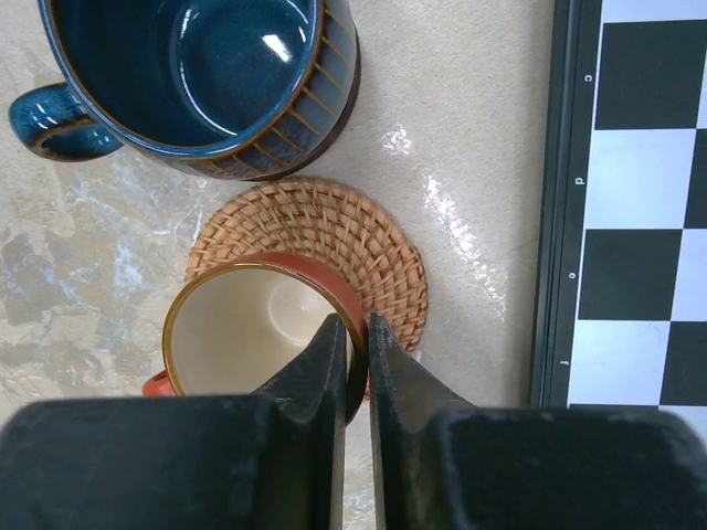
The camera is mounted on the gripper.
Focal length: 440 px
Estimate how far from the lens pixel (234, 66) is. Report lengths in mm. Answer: The depth is 170mm.
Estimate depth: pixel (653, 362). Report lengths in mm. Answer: 169mm from the camera.
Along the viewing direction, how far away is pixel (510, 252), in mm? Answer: Pixel (510, 252) sits about 185mm away.
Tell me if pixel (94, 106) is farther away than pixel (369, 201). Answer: nope
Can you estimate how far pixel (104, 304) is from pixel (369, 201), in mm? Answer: 133mm or so.
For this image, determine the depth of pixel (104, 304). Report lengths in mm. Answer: Around 201mm.
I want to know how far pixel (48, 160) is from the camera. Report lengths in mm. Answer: Approximately 189mm.
